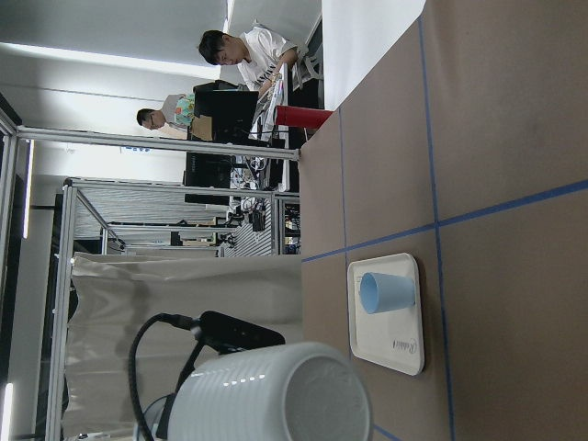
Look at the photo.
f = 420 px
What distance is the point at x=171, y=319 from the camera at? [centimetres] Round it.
It's roughly 37 cm from the lens.
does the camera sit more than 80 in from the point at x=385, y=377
No.
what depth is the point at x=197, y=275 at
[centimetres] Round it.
Looks like 192 cm.
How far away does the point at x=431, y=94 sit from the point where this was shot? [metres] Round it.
Roughly 0.75 m.
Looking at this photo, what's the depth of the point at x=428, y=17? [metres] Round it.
I'd say 0.76 m.
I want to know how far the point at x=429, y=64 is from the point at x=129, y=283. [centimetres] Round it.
~157 cm
